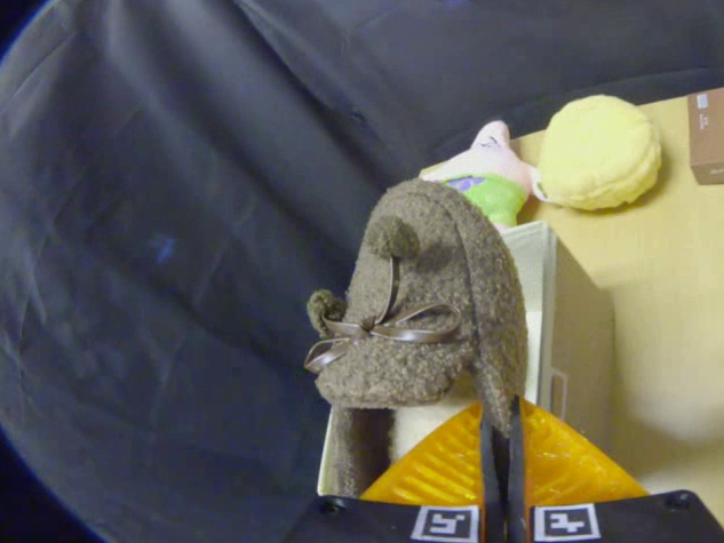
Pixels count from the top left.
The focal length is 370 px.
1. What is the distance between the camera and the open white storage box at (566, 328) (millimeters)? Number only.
221
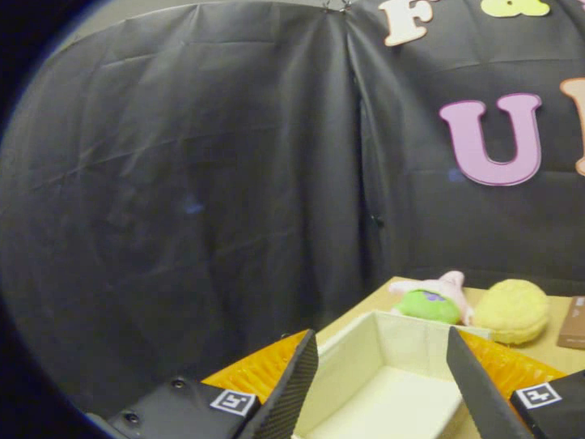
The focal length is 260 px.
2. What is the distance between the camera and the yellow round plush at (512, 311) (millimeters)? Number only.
317
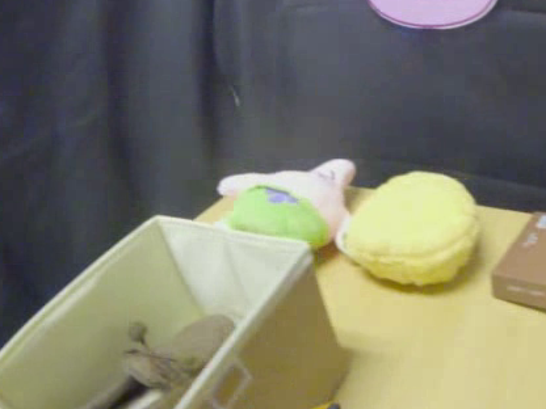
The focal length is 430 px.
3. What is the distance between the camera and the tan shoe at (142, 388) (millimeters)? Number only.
378
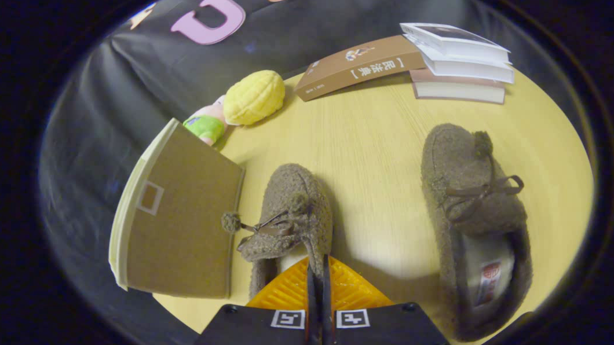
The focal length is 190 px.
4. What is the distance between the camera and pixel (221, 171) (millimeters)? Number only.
299
